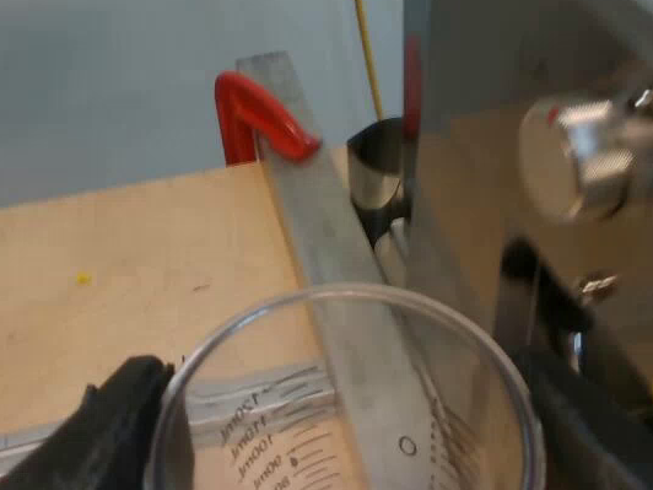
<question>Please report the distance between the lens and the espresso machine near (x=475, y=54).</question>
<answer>29.8 cm, roughly.</answer>
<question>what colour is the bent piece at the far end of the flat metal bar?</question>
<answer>red</answer>
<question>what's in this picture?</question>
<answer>a clear measuring cup with ml markings is held in front of a wooden surface, next to a metal bar and some shiny metal equipment.</answer>
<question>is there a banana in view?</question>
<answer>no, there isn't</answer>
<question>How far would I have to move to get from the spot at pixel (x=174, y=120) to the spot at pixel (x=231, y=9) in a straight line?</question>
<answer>Looks like 19.4 cm.</answer>
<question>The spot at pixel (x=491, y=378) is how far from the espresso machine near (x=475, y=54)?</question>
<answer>It's about 20.9 cm.</answer>
